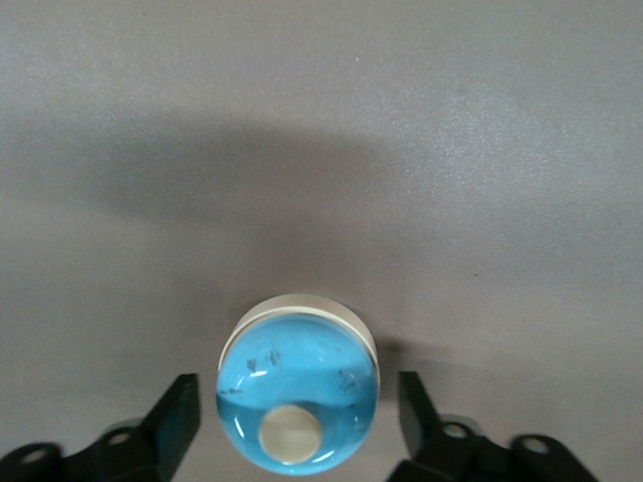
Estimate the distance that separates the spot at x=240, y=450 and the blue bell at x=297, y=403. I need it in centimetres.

About 3.0 centimetres.

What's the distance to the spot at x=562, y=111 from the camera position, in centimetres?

About 13.6 centimetres.

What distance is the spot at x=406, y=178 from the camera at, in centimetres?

About 14.3 centimetres.

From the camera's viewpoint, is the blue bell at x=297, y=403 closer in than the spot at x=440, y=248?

Yes.

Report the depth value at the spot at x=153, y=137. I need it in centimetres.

About 14.3 centimetres.

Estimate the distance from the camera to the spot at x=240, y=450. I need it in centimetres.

About 13.2 centimetres.

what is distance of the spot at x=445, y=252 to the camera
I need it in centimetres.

About 14.8 centimetres.

